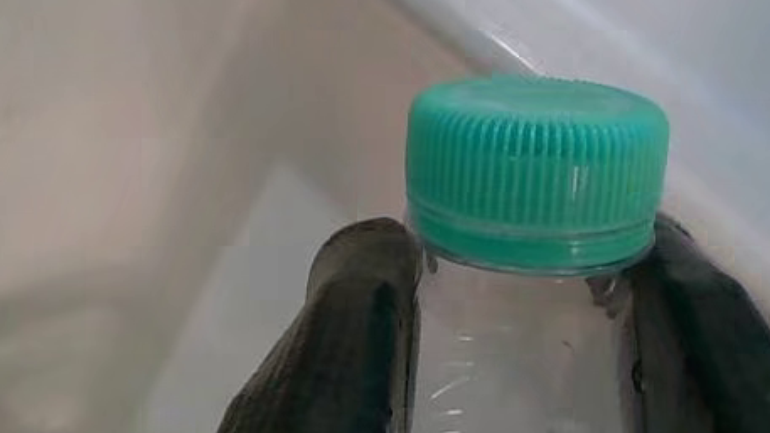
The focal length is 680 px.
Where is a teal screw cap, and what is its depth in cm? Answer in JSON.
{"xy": [536, 174], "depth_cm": 7.1}
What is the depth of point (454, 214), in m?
0.08
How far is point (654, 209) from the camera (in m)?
0.08
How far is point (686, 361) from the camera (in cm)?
6.6
